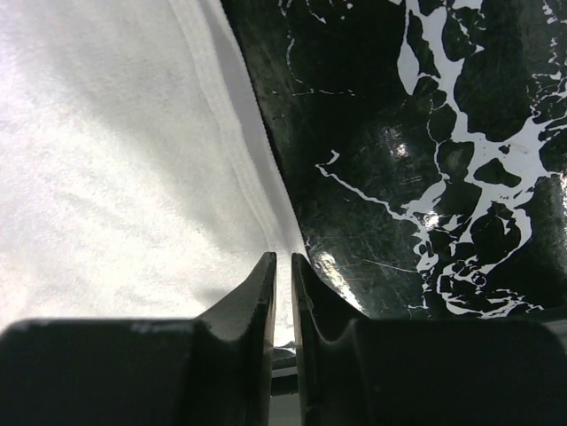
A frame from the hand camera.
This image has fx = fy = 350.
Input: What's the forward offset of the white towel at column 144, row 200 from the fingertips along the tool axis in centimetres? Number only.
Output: 2.4
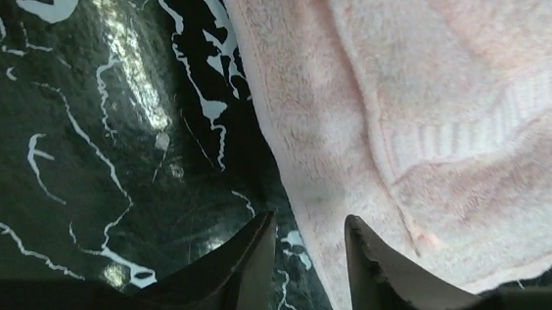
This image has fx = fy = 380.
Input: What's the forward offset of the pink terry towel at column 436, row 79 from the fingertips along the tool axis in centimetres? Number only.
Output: 3.2
